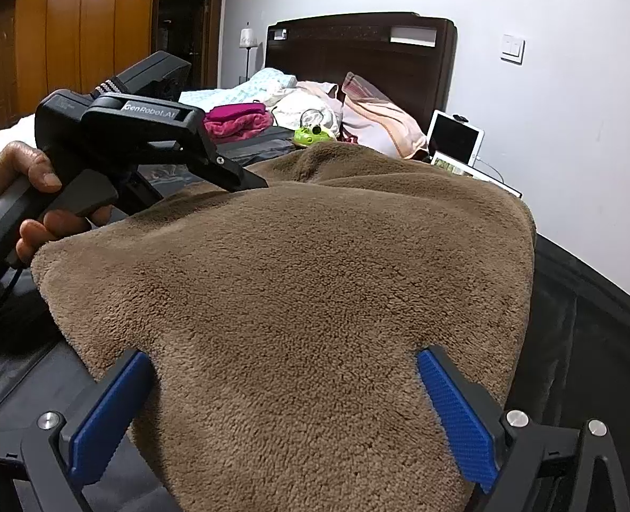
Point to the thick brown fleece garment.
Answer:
[292,307]

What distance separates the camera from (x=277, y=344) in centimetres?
10.6

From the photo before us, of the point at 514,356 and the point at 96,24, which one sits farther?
the point at 96,24

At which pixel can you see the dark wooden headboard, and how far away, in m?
[362, 42], 1.324 m

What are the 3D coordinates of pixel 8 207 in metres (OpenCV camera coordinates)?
(-0.188, -0.031, 0.135)

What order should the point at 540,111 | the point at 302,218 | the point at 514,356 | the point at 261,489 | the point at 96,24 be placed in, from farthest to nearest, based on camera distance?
the point at 96,24, the point at 540,111, the point at 302,218, the point at 514,356, the point at 261,489

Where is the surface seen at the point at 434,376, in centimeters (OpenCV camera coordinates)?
(3.9, 3.9, 9.6)

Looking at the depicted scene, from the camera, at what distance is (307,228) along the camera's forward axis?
146mm

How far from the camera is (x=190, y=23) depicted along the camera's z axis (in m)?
3.101

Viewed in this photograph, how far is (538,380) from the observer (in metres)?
0.183

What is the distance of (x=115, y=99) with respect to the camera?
15.2 cm

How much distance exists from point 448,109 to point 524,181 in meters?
0.403

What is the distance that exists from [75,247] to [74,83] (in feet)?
11.311

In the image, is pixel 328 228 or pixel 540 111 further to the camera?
pixel 540 111

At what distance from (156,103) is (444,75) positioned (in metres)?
1.194

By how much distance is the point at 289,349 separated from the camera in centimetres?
10.5

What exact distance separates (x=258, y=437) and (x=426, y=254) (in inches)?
3.98

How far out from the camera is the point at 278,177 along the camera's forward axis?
0.260 m

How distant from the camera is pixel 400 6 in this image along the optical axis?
43.01 inches
